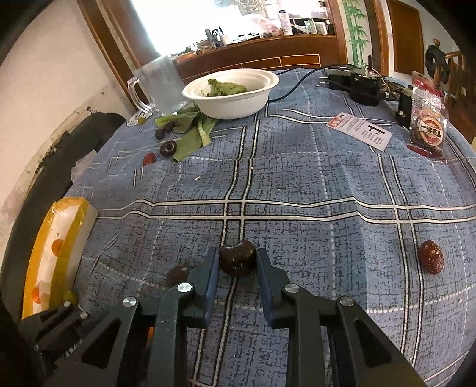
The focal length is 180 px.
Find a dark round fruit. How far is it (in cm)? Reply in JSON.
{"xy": [237, 260], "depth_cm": 11.4}
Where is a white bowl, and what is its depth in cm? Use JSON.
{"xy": [240, 105], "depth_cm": 22.6}
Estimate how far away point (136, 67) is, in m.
0.85
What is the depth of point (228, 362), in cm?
9.0
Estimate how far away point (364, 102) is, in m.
0.21
